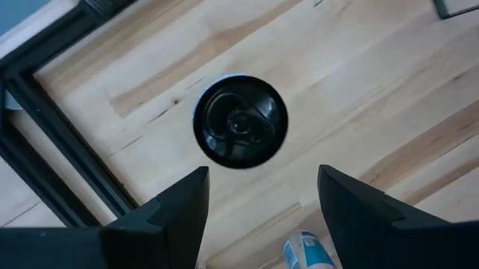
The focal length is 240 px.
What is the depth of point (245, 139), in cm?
14.1
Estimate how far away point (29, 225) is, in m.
0.300
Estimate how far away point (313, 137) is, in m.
0.309
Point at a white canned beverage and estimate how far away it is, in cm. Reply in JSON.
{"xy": [307, 256], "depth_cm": 28.8}
